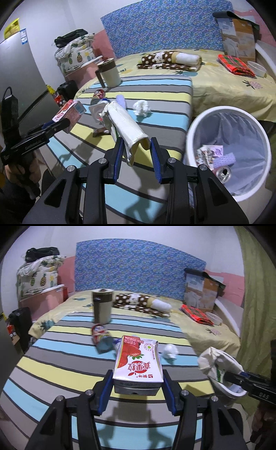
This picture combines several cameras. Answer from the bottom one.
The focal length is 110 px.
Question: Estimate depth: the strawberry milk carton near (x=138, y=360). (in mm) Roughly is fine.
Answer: Roughly 117 mm

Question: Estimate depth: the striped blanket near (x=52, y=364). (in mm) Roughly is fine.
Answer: Roughly 211 mm

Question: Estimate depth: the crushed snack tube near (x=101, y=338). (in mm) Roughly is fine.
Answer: Roughly 259 mm

